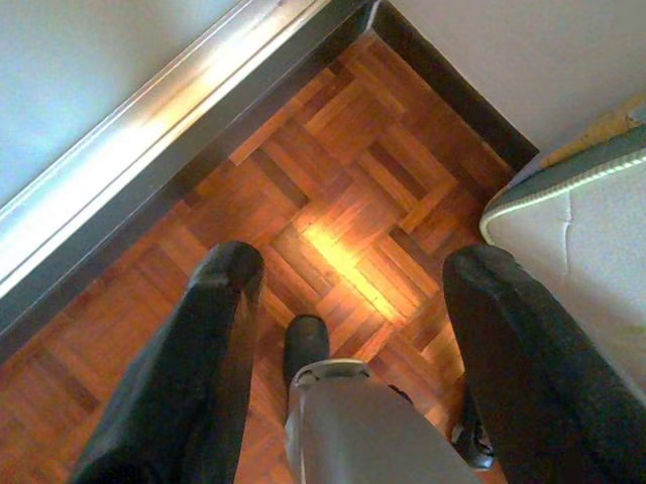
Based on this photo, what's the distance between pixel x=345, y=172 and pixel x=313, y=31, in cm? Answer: 22.0 cm
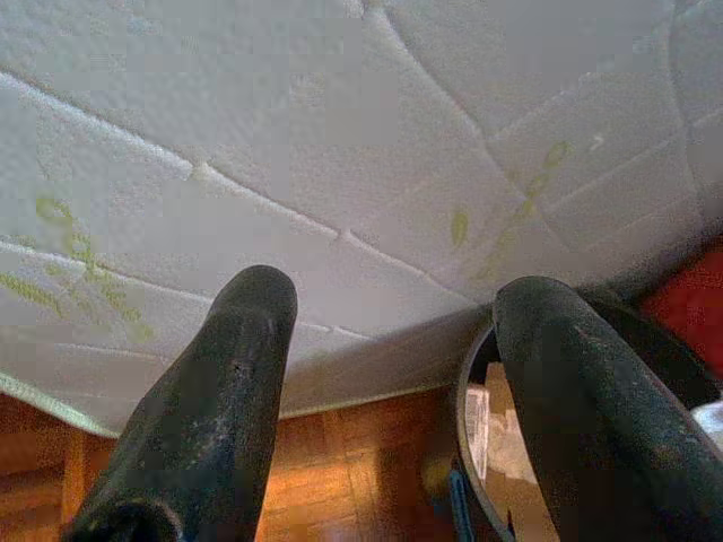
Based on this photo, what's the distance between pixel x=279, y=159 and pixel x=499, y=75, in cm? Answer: 11.6 cm
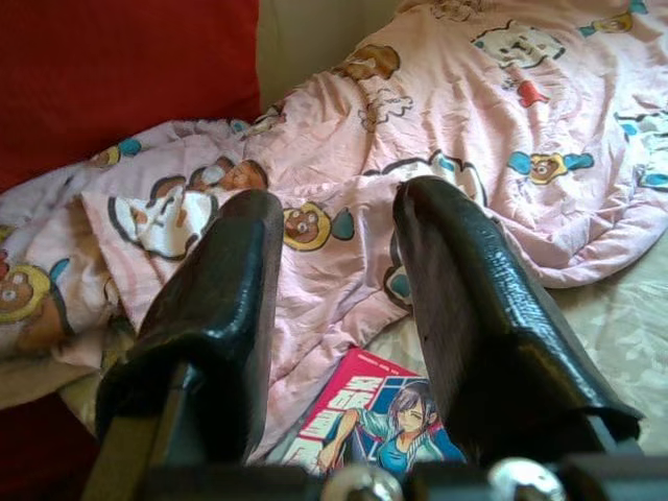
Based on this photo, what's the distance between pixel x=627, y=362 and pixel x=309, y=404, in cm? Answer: 33.0 cm
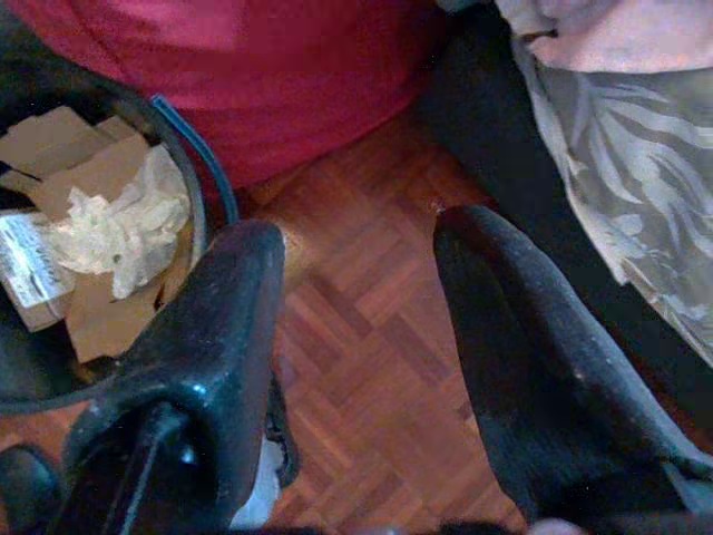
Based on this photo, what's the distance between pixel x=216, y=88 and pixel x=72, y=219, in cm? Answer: 25.5 cm
